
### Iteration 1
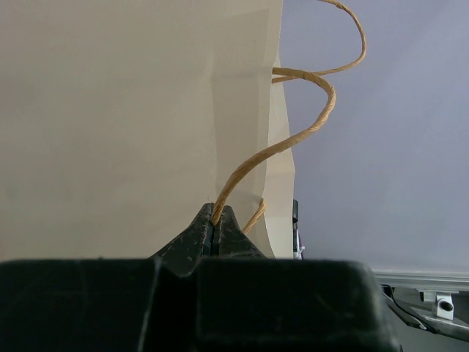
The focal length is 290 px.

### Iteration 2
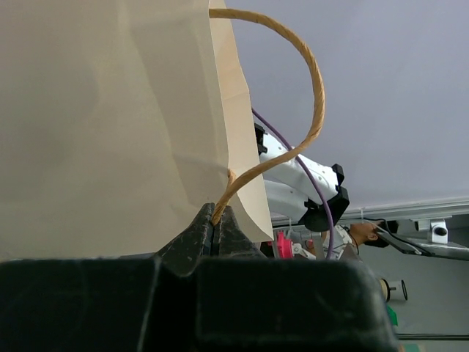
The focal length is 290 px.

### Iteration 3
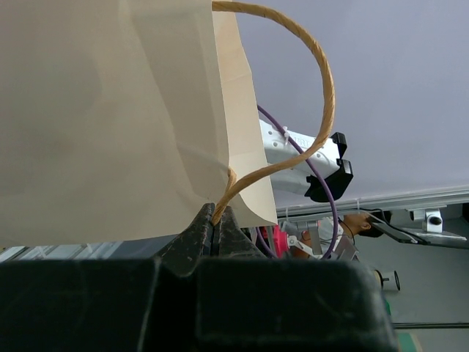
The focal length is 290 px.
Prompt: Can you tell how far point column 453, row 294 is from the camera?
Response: ~275 cm.

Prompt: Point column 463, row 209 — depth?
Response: ~316 cm.

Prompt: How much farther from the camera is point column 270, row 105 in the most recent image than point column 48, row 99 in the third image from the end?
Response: 66 cm.

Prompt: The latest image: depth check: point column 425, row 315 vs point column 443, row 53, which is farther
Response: Point column 425, row 315.

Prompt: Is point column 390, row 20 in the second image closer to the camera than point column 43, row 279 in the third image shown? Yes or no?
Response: No.

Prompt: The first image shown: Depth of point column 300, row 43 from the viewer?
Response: ~76 cm.

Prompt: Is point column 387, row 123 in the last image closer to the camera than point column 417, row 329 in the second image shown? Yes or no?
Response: Yes.

